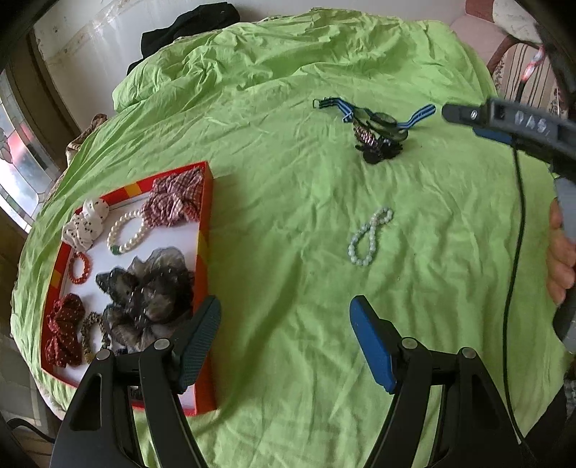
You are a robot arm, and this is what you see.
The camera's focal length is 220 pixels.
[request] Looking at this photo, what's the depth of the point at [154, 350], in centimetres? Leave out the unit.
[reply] 6.5
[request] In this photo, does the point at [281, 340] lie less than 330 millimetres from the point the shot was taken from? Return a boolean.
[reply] True
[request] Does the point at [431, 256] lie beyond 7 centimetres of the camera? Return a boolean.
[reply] True
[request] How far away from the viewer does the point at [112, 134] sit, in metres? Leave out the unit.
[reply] 0.380
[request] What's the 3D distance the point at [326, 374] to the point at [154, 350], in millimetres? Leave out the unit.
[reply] 119
